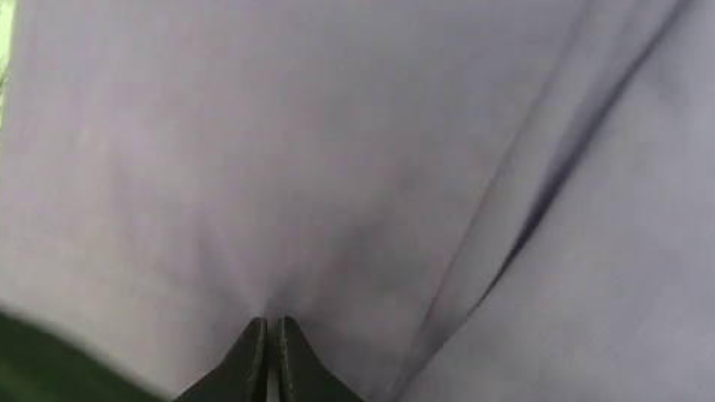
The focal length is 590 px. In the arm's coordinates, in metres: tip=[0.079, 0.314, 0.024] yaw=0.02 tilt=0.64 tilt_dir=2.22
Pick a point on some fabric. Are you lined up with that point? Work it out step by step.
Fabric: pixel (436, 126)
Going straight down, the gripper lands at: (285, 316)
Gap right in the image ≈ 0.034 m
Gap up in the image ≈ 0.051 m
Image right, in the arm's axes = (cos(yaw), sin(yaw)) = (cos(0.02), sin(0.02)) = (1.000, 0.020)
Image up, in the arm's axes = (-sin(yaw), cos(yaw)) = (-0.020, 1.000)
Move = gap right × image right + gap up × image up = 0.034 × (1.000, 0.020) + 0.051 × (-0.020, 1.000) = (0.033, 0.052) m
New position = tip + move = (0.079, 0.314) + (0.033, 0.052) = (0.112, 0.366) m
Length of the move = √(0.033² + 0.052²) = 0.062 m
Lined up (within 0.02 m)? 0.062 ≥ 0.02, so no
